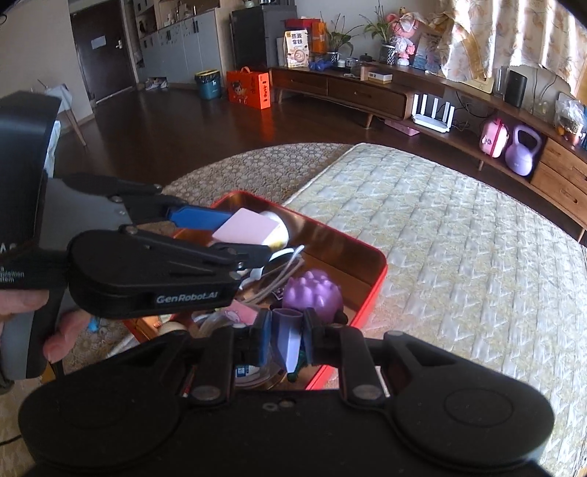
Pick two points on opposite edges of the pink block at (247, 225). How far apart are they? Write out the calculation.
Actual size ≈ 4.6 cm
Endpoints: (222, 224), (277, 228)
Size in the image = √((277 - 222)² + (228 - 224)²) = 55 px
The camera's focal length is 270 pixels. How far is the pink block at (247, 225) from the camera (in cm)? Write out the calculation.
Depth = focal length × actual size / size in the image = 270 × 4.6 / 55 = 22.6 cm
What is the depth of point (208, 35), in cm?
203.3
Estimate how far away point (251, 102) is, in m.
2.04
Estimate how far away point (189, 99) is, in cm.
254.2
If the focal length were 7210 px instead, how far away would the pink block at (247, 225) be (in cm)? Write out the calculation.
Depth = focal length × actual size / size in the image = 7210 × 4.6 / 55 = 603.0 cm
